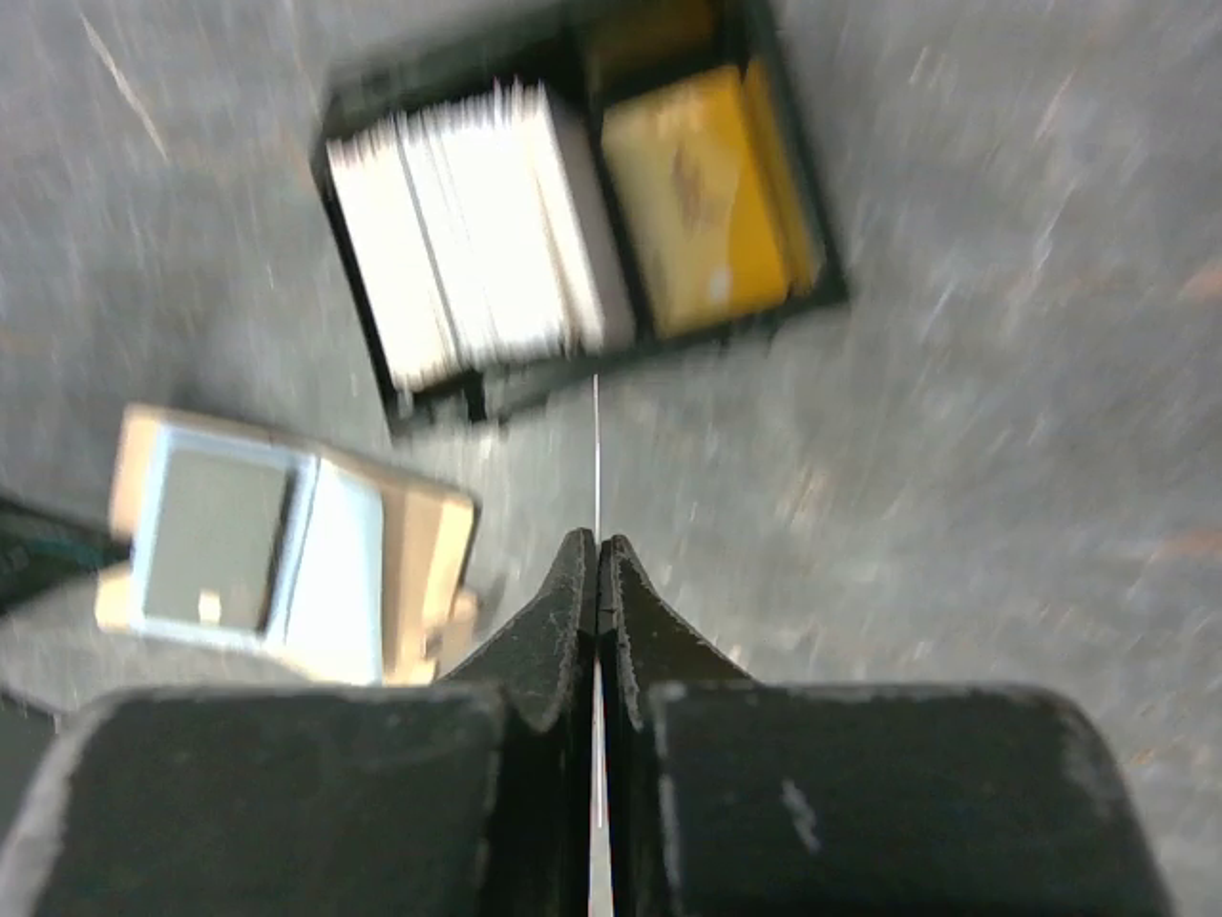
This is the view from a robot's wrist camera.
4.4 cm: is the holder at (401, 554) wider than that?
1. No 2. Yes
2.
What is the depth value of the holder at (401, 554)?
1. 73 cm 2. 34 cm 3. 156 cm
2.
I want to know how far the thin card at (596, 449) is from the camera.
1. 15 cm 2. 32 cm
2.
